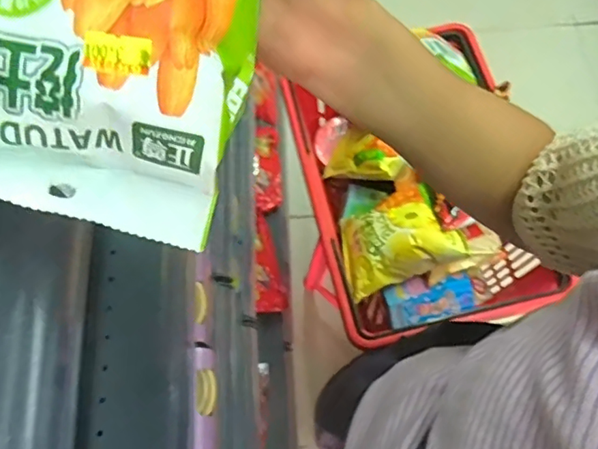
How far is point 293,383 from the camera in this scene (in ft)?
3.937

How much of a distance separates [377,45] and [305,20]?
4.3cm

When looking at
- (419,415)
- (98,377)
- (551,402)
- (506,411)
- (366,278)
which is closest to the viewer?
(551,402)

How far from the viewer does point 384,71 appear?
0.988 feet

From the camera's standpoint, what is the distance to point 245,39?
0.215 metres

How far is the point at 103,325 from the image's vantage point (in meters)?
0.451

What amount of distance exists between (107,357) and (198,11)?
33.6 centimetres

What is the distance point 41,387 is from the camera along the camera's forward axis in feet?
0.756

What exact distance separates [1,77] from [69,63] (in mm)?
23

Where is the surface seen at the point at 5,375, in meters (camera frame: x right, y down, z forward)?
(-0.118, 0.061, 0.219)

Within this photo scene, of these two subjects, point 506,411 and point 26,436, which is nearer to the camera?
point 26,436

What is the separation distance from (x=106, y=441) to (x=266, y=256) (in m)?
0.848

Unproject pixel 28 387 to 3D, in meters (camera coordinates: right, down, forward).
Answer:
(-0.111, 0.067, 0.225)

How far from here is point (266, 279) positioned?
1242mm

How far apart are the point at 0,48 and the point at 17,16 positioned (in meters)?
0.012

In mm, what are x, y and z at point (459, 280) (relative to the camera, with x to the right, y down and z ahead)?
(240, 83, 813)

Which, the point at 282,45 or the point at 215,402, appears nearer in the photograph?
the point at 282,45

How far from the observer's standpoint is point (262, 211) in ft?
4.326

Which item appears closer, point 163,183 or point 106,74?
point 106,74

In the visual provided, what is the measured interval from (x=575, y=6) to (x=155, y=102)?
1.806 metres

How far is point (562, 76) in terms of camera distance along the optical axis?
1.770m

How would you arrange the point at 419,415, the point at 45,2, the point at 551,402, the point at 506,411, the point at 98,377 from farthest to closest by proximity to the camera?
the point at 98,377
the point at 419,415
the point at 506,411
the point at 551,402
the point at 45,2

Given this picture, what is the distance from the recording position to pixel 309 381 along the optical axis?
1.249 metres
